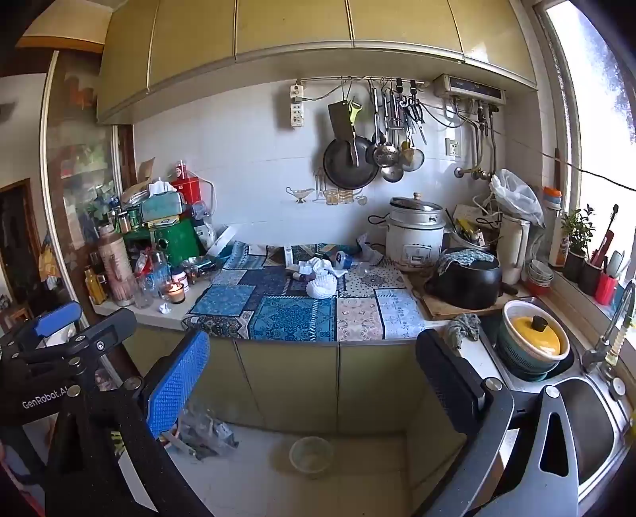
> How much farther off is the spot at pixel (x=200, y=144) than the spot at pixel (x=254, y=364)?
The spot at pixel (x=200, y=144) is farther by 0.24 m.
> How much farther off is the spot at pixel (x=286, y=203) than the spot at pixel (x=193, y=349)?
The spot at pixel (x=286, y=203) is farther by 1.00 m.
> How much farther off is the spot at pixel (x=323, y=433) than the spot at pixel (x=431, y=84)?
The spot at pixel (x=323, y=433) is farther by 0.17 m.
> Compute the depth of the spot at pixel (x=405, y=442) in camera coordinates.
The depth is 0.86 m.
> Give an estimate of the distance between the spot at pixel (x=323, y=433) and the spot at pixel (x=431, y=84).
Just about 1.68 m.
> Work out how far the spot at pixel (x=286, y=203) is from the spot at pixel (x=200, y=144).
0.53 m
